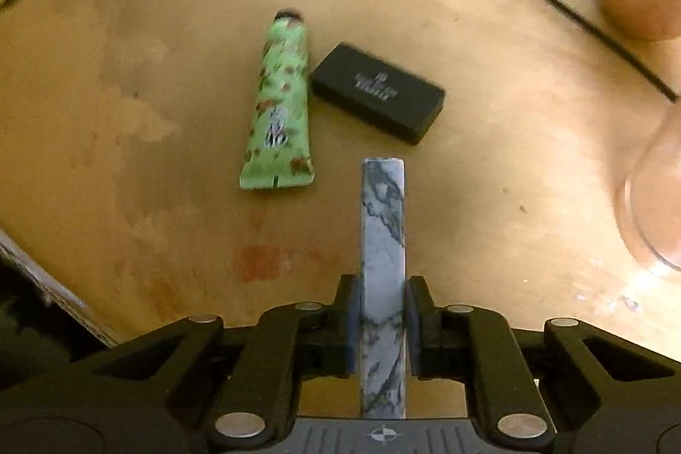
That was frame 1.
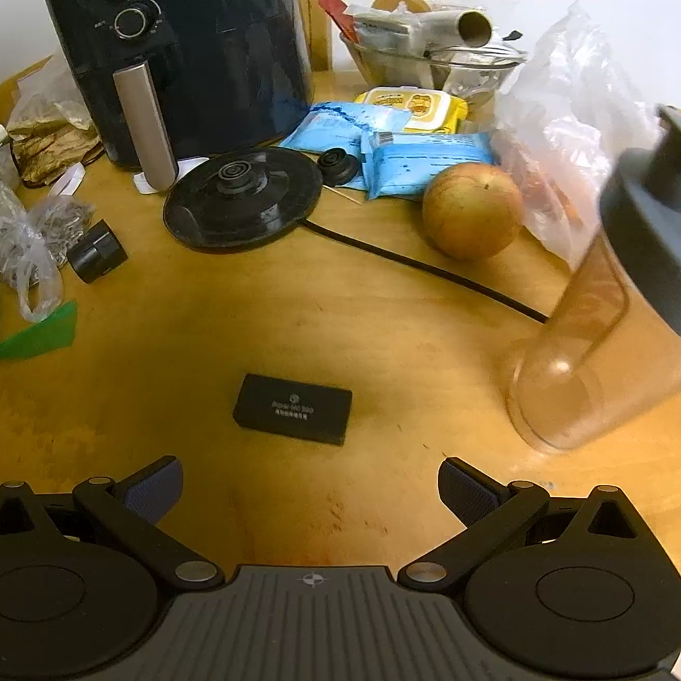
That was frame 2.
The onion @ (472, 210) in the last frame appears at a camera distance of 0.24 m.
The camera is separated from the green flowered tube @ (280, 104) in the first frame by 0.25 m.
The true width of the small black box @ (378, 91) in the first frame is 0.03 m.
